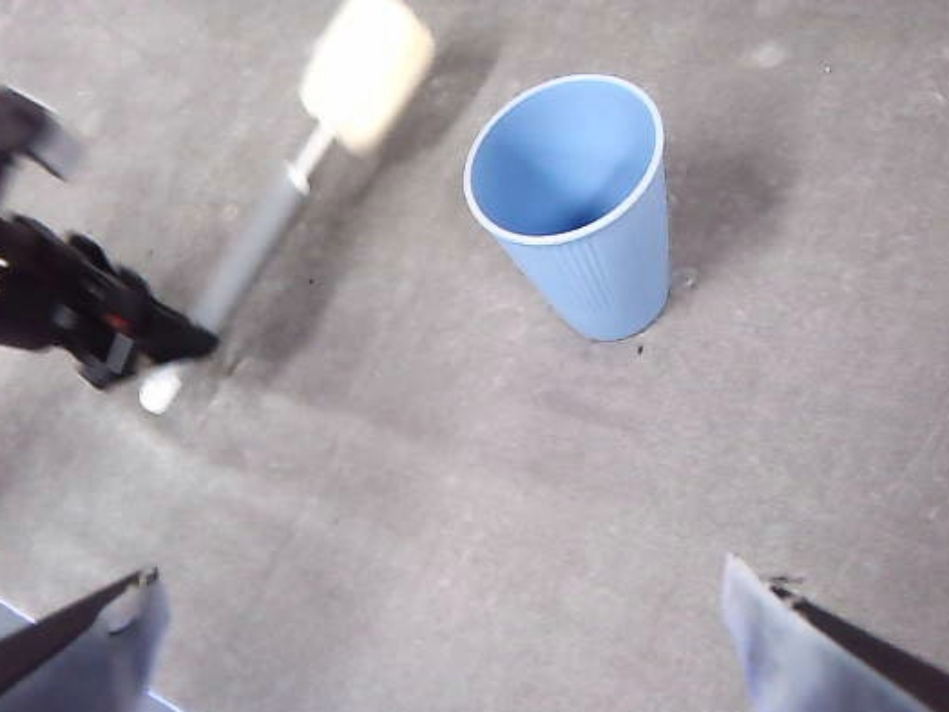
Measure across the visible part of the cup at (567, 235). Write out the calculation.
Physical size ≈ 11.3 cm
Edges: (560, 79), (572, 329)
Size in pixels = √((572 − 560)² + (329 − 79)²) = 250 px
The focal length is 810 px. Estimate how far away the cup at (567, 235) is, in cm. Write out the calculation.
Depth = focal length × physical size ÷ size in pixels = 810 × 11.3 ÷ 250 = 36.6 cm
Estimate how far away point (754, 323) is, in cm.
38.7
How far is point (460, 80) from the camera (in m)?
0.523
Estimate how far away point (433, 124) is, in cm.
51.6
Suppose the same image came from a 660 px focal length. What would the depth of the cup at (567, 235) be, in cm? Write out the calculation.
Depth = focal length × physical size ÷ size in pixels = 660 × 11.3 ÷ 250 = 29.8 cm
